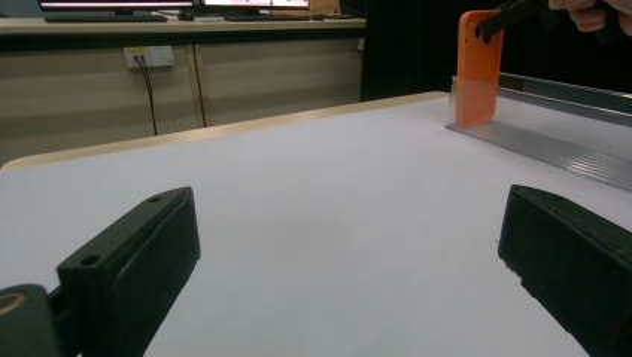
Q: Which object, the orange phone case near (477, 73) or the white table near (321, 194), has more distance to the camera?
A: The orange phone case
Q: Which one's further back, the point at (550, 277) or the point at (479, 211)?
A: The point at (479, 211)
Q: Please compute the straight-line distance between the orange phone case near (477, 73) and the white table near (321, 194). Round it.
A: 32 centimetres
Q: How far is the point at (614, 299) from where the picture was taken? Round it.
A: 6 centimetres
Q: Hey, which is nearer the camera, the point at (292, 338) or the point at (260, 180)?
A: The point at (292, 338)
Q: Find the depth of the point at (254, 317). Round it.
A: 19 centimetres
